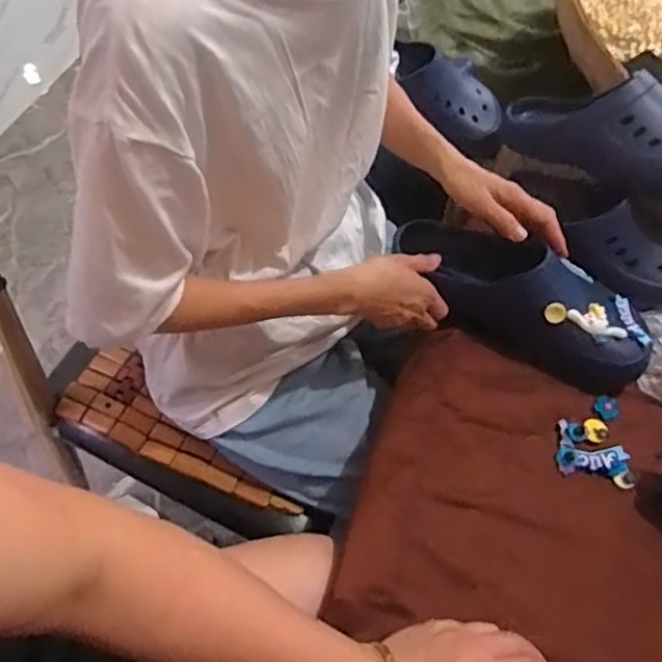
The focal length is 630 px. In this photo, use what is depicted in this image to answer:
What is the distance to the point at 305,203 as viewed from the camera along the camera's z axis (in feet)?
1.981

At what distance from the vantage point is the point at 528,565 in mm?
578

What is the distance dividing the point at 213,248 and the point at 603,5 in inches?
32.33

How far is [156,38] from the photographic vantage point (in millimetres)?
376

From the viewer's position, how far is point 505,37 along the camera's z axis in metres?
1.591

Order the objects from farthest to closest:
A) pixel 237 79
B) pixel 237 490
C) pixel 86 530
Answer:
1. pixel 237 490
2. pixel 237 79
3. pixel 86 530

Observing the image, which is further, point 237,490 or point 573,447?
point 237,490

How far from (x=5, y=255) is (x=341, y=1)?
1311 millimetres

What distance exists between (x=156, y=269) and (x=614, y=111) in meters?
0.528

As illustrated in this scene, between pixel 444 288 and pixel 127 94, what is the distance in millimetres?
389

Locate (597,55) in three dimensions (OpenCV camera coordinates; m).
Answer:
(0.365, -0.379, 0.865)

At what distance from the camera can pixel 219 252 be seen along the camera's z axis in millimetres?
641

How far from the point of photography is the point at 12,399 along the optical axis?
1.318 metres

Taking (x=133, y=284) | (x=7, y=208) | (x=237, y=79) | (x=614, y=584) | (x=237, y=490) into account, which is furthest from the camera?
(x=7, y=208)

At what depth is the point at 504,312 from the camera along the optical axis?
0.661 meters

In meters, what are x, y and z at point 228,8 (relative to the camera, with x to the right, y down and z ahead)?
(-0.068, -0.212, 0.409)

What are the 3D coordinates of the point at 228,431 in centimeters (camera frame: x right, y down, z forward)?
(-12.2, 11.9, 74.9)

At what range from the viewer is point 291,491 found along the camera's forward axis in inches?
30.03

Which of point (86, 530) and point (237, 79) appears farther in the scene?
point (237, 79)

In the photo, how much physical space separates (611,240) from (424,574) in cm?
43.9

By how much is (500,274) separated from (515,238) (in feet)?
0.138

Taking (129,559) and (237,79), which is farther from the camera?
(237,79)

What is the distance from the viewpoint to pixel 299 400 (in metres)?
0.739
